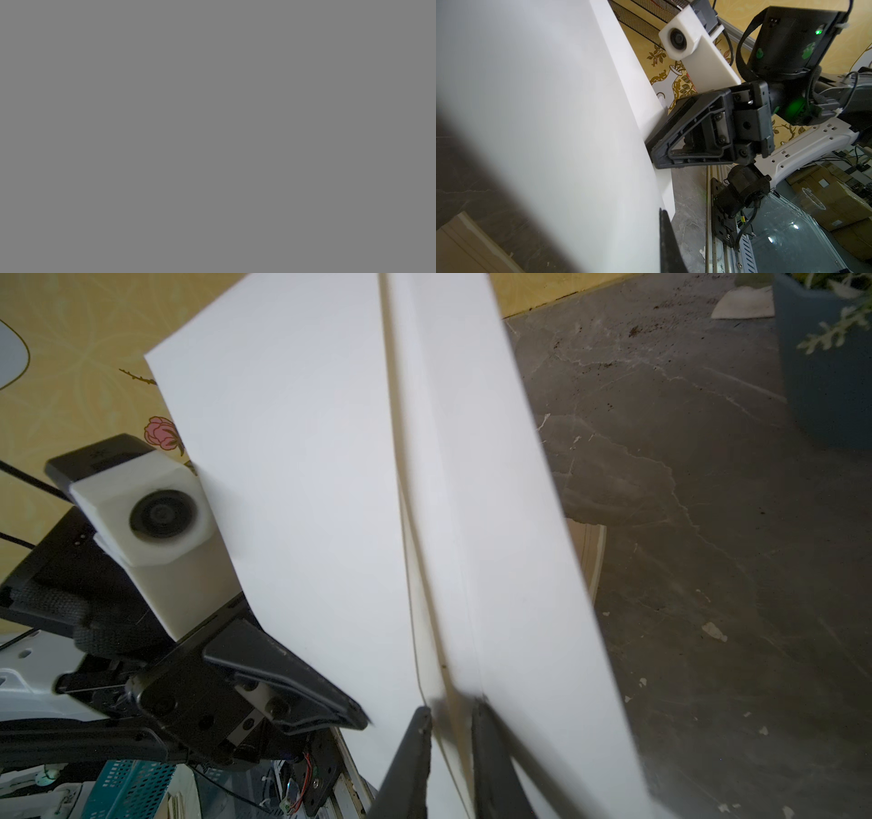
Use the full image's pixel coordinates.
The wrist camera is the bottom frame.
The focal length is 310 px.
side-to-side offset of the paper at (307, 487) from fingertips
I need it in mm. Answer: Roughly 41 mm left for the paper at (307, 487).
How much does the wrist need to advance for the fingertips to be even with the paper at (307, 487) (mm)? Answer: Roughly 25 mm ahead of the tips.
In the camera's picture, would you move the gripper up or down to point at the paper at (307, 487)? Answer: Move the hand up.
